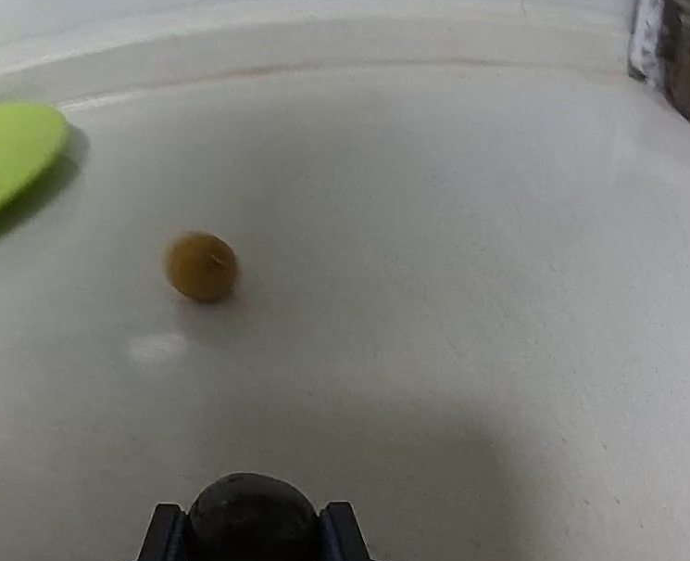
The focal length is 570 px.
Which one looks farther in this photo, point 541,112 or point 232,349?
point 541,112

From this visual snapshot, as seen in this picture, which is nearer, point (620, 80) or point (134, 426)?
point (134, 426)

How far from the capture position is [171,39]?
399 millimetres

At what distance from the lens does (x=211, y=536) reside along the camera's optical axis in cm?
9.8

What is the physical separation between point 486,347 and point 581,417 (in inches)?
1.70

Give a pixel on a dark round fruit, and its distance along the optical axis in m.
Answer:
(251, 545), 0.097 m

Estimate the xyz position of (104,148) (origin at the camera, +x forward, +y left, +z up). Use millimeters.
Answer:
(332, 148, 87)

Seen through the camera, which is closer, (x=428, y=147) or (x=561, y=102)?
(x=428, y=147)

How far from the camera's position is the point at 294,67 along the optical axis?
0.438 metres

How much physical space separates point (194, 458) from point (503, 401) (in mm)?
102

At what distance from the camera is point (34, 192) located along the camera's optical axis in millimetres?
291

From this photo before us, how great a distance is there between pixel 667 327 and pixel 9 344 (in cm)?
27.1

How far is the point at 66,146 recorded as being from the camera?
0.340 meters

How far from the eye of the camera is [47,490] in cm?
14.7

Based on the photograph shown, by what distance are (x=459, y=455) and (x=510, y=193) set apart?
170 millimetres

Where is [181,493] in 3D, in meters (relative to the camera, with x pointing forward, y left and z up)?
(0.151, 0.046, -0.061)

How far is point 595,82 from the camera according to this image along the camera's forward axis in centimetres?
47.0

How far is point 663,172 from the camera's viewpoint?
0.336 metres
